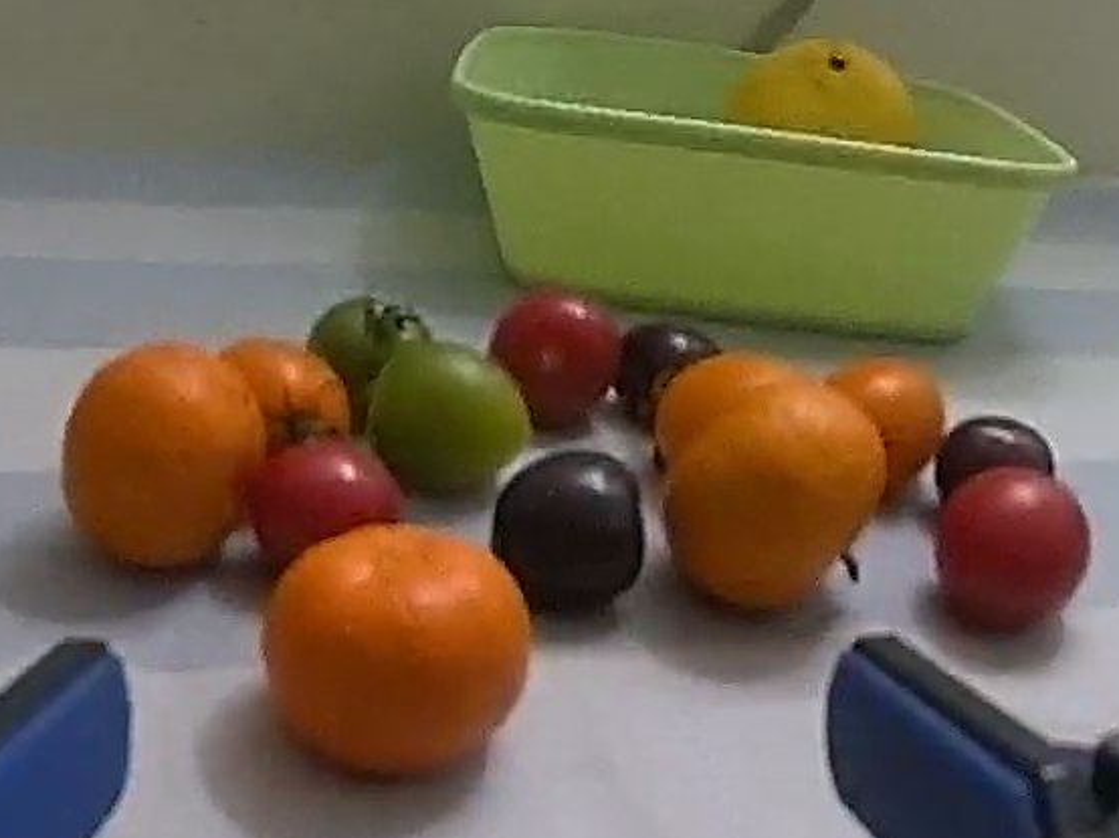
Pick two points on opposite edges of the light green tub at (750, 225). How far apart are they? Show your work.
Real size ~ 15.3 cm
Opposite edges: (470, 151), (1035, 225)
Size in the image = sqrt((1035 - 470)**2 + (225 - 151)**2) = 570 px
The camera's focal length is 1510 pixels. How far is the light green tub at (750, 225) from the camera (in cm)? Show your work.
Distance from the camera = focal length * real size / size in the image = 1510 * 15.3 / 570 = 40.5 cm
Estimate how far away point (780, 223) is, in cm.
38.4
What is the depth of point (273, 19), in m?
0.508
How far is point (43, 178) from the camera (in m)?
0.461
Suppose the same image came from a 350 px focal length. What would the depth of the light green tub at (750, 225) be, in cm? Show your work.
Distance from the camera = focal length * real size / size in the image = 350 * 15.3 / 570 = 9.4 cm
